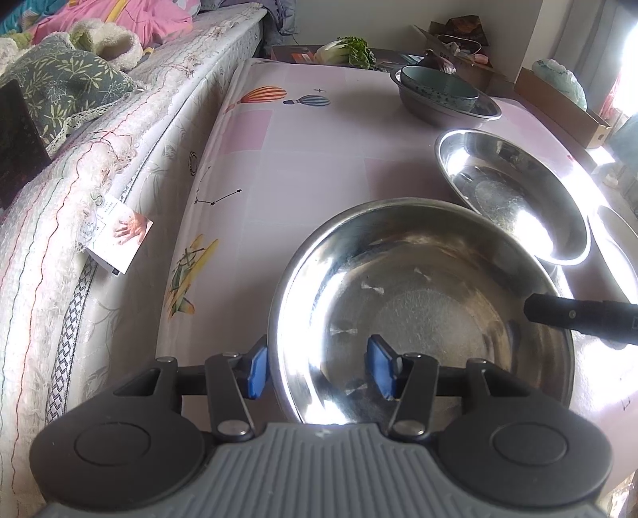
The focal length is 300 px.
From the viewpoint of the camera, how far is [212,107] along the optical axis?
0.548m

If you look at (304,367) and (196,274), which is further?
(196,274)

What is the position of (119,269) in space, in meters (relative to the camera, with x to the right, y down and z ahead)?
(-0.166, -0.002, 0.203)

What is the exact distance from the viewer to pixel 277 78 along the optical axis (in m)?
0.410

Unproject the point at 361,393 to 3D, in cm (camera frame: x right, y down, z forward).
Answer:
(2.2, 6.9, 15.7)

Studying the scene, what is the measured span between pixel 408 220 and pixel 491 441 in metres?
0.160

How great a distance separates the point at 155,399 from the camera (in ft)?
0.214

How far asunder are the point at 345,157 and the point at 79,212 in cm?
25.0

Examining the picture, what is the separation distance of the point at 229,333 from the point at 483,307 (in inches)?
6.82

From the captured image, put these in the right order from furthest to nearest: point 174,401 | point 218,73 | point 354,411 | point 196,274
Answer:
point 218,73 > point 196,274 > point 354,411 > point 174,401

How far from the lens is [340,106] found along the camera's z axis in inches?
14.08

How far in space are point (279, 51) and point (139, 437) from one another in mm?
893

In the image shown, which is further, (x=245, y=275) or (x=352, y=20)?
(x=352, y=20)

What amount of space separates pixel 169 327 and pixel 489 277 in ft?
0.755

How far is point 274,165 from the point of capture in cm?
27.3

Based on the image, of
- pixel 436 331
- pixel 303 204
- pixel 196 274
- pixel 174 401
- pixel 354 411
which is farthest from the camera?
pixel 303 204

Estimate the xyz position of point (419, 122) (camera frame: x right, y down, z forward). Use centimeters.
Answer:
(13.2, -20.1, 35.2)

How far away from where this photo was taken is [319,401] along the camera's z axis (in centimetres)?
14.5

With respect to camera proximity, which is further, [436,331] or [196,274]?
[196,274]

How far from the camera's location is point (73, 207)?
6.10 inches

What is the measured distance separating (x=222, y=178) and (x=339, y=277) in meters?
0.159

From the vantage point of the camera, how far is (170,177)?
14.73 inches

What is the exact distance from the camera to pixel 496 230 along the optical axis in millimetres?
180
